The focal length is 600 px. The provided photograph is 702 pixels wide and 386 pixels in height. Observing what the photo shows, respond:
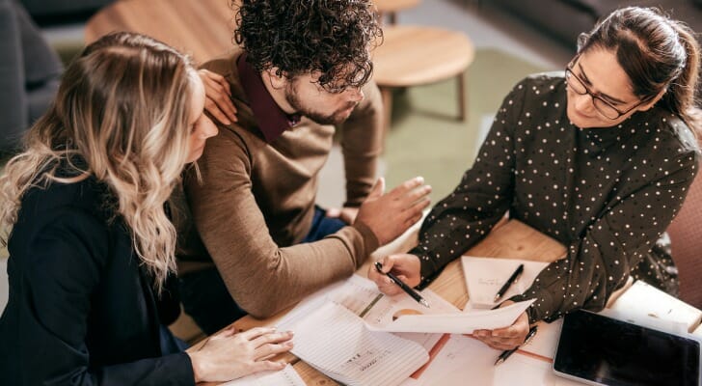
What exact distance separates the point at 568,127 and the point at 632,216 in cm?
24

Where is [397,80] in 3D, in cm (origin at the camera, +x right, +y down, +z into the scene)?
(21, -51, 276)

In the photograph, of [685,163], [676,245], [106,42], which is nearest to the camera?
[106,42]

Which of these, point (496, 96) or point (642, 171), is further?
point (496, 96)

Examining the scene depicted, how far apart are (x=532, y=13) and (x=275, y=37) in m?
3.01

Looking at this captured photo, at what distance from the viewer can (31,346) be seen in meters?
1.00

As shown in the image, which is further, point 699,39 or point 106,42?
point 699,39

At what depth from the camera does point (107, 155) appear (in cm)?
99

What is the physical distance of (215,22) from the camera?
311 centimetres

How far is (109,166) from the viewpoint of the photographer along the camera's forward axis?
0.99m

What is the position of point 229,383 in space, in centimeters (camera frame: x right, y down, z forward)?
(-22, 34, 108)

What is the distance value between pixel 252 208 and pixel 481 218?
573mm

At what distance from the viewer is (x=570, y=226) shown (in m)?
1.40

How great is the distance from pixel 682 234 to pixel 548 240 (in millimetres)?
461

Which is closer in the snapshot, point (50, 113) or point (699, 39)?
point (50, 113)

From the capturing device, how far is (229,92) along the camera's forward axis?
1308 mm

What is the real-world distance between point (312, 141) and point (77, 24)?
3304 mm

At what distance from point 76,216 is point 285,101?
19.8 inches

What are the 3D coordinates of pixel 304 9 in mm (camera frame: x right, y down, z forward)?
(-92, -361, 1188)

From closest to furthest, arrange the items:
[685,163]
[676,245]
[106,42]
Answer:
[106,42] → [685,163] → [676,245]

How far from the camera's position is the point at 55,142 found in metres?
1.05

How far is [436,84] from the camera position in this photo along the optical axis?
11.6ft

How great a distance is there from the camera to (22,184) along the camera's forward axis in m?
1.04
